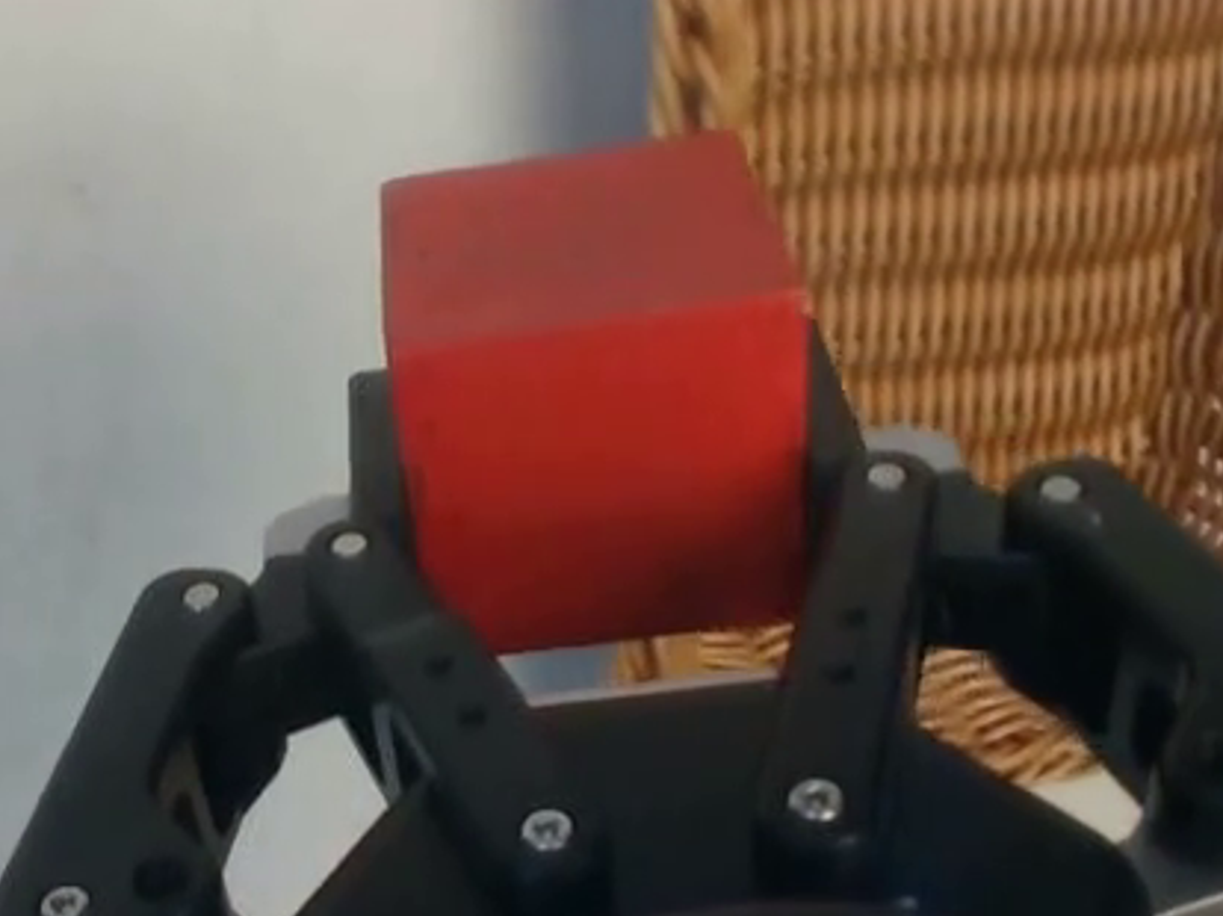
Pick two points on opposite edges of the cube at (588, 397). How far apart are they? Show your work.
Real size ≈ 4.2 cm
Endpoints: (395, 419), (809, 373)
Apparent size = √((809 − 395)² + (419 − 373)²) = 417 px
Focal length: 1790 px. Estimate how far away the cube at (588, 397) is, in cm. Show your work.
Depth = focal length × real size ÷ apparent size = 1790 × 4.2 ÷ 417 = 18.0 cm
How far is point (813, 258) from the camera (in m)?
0.428
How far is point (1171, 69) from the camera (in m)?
0.423
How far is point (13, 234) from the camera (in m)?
0.399
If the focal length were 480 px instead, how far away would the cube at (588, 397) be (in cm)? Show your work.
Depth = focal length × real size ÷ apparent size = 480 × 4.2 ÷ 417 = 4.8 cm
